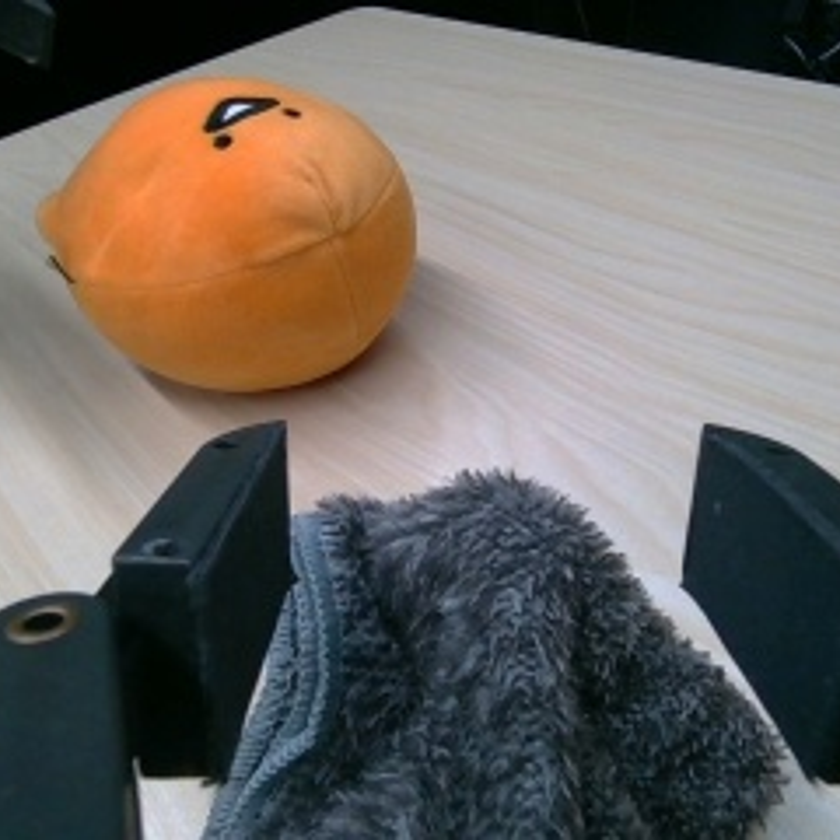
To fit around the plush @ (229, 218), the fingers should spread 4.4 inches.
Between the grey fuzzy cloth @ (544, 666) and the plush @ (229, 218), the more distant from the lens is the plush.
